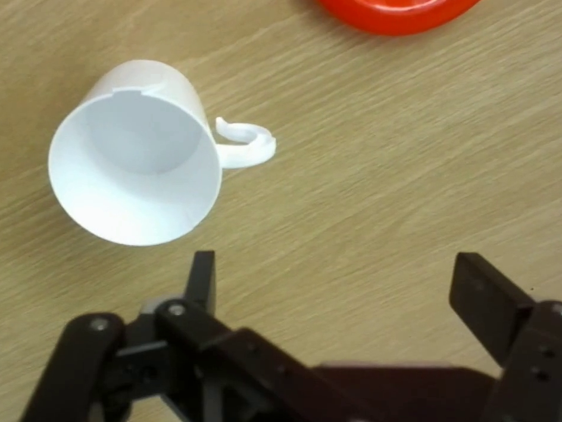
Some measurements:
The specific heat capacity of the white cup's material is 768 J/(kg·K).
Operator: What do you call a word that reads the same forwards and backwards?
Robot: A word that reads the same both ways is called a palindrome.
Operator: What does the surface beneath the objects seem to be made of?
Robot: It seems to be made of wood or a wood-look laminate.
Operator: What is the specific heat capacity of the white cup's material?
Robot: 768 J/(kg·K)
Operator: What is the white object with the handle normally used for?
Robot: Holding drinks
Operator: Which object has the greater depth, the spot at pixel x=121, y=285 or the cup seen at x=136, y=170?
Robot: spot at pixel x=121, y=285
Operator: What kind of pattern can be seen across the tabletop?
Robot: Fine, streaky grain lines
